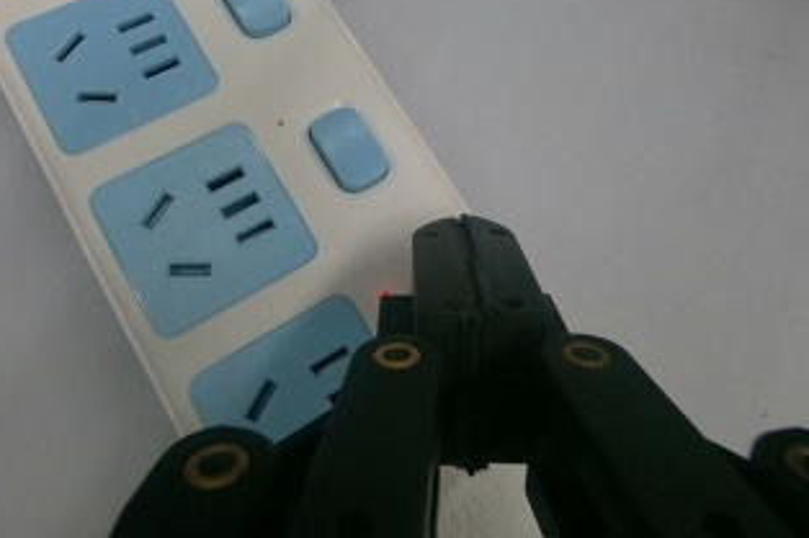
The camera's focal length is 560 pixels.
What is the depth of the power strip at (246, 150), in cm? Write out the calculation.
True span ≈ 7.1 cm
Opposite edges: (77, 240), (380, 80)
Span in pixels = √((380 − 77)² + (240 − 80)²) = 343 px
Depth = focal length × true span ÷ span in pixels = 560 × 7.1 ÷ 343 = 11.6 cm
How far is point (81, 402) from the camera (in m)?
0.126
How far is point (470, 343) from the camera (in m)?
0.077
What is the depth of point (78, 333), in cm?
13.0
